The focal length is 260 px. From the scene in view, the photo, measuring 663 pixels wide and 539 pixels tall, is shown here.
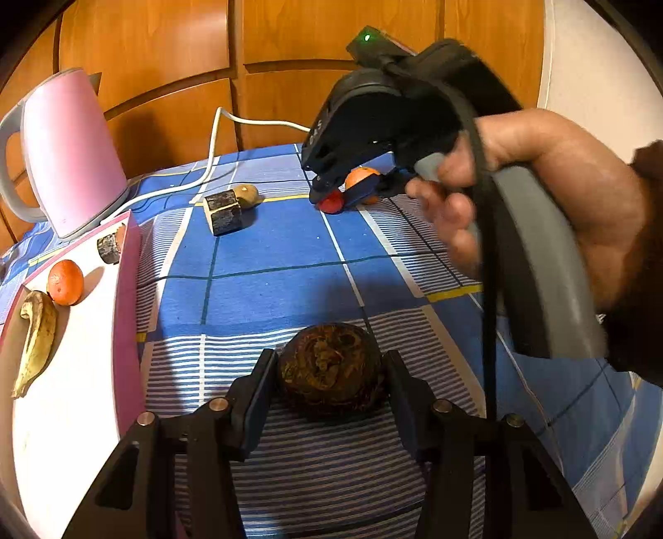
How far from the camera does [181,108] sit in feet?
0.98

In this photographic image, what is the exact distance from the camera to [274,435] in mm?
95

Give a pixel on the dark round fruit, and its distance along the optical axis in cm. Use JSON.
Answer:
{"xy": [329, 368], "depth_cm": 9.5}

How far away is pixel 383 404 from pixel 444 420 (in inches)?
1.70

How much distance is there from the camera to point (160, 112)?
289mm

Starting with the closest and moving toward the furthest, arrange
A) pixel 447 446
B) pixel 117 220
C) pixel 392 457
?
1. pixel 447 446
2. pixel 392 457
3. pixel 117 220

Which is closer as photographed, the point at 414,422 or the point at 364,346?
the point at 414,422

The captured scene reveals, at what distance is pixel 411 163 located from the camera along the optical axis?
4.39 inches

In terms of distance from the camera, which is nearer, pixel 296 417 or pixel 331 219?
pixel 296 417

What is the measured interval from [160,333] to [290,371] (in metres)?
0.09

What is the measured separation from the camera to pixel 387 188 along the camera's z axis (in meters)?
0.19

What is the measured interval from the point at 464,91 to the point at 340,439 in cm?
14.6

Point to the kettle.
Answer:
(70, 153)

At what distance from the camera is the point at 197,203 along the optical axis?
0.23m

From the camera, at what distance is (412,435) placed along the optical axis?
0.07 meters

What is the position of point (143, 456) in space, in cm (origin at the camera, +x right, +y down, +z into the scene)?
(-5.1, 4.6, 4.4)

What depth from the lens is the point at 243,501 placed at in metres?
0.07

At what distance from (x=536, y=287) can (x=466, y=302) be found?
0.316 feet

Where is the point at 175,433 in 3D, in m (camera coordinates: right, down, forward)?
(-0.048, 0.045, 0.059)
